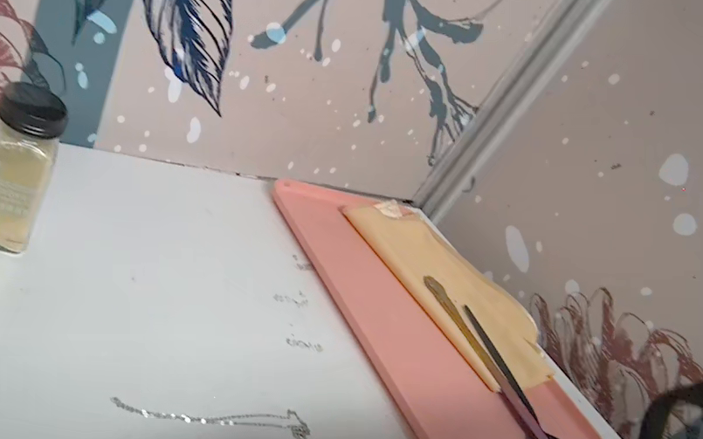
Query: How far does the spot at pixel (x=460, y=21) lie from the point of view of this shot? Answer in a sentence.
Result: The camera is 81.1 cm from the spot at pixel (x=460, y=21).
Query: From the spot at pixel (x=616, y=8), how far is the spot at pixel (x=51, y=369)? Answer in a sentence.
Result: I'd say 81.1 cm.
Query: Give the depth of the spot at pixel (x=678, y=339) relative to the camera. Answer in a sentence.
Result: It's 78.6 cm away.
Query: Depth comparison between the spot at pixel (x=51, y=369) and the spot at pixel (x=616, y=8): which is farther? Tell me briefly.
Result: the spot at pixel (x=616, y=8)
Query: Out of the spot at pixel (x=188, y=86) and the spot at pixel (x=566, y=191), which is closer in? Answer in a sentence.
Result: The spot at pixel (x=188, y=86) is closest.
